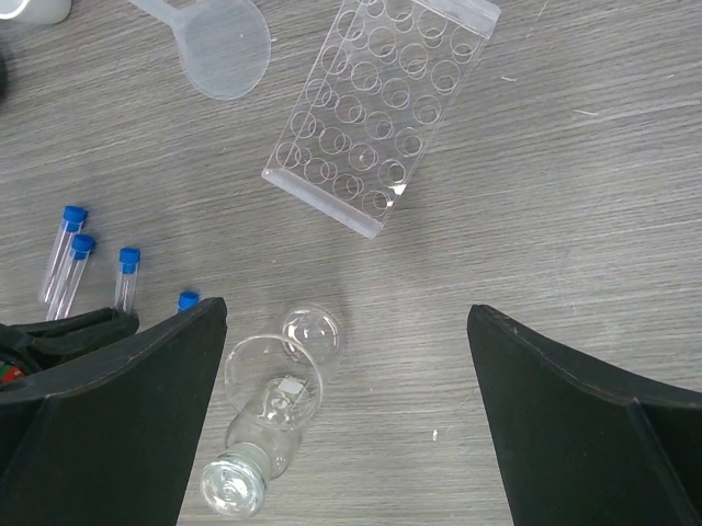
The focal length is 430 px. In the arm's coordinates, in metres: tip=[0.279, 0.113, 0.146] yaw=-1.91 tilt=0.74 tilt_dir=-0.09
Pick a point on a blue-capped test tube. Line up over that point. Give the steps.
Blue-capped test tube: at (74, 214)
Going straight down, the gripper lands at: (394, 257)
Error right in the picture ≈ -0.229 m
Error up in the picture ≈ 0.025 m
Picture right, in the arm's axes = (cos(yaw), sin(yaw)) = (cos(-1.91), sin(-1.91)) = (-0.333, -0.943)
Picture up, in the arm's axes = (-sin(yaw), cos(yaw)) = (0.943, -0.333)
Move = error right × picture right + error up × picture up = -0.229 × (-0.333, -0.943) + 0.025 × (0.943, -0.333) = (0.100, 0.208) m
New position = tip + move = (0.279, 0.113) + (0.100, 0.208) = (0.379, 0.321) m
Length of the move = √(0.100² + 0.208²) = 0.231 m
Lined up to begin with (within 0.02 m)? 0.231 ≥ 0.02, so no
